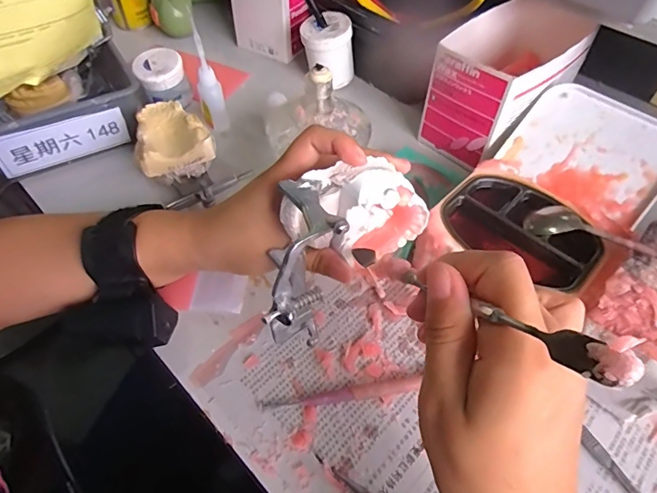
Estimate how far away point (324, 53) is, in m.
0.476
